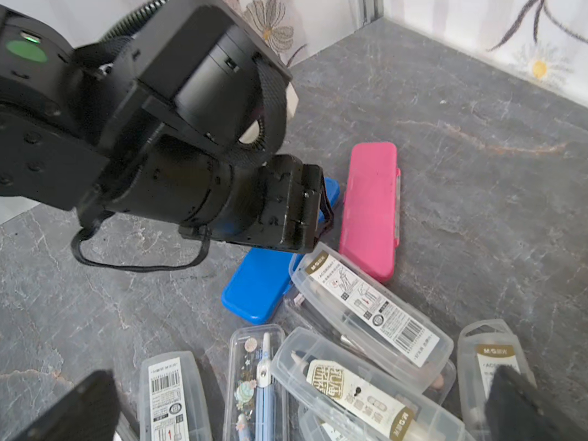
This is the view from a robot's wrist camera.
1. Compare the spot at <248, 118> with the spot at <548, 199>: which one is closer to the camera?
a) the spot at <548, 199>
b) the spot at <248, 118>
b
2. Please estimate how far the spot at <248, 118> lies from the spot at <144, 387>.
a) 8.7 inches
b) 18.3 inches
a
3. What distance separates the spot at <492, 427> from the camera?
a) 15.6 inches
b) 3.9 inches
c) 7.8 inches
b
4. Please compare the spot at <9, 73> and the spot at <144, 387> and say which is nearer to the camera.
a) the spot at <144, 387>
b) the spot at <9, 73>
b
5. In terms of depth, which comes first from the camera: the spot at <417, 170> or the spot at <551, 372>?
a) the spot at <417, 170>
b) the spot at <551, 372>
b
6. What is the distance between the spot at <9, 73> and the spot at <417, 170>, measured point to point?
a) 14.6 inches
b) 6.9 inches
a
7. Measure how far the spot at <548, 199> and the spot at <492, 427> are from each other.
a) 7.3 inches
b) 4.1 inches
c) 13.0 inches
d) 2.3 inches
c
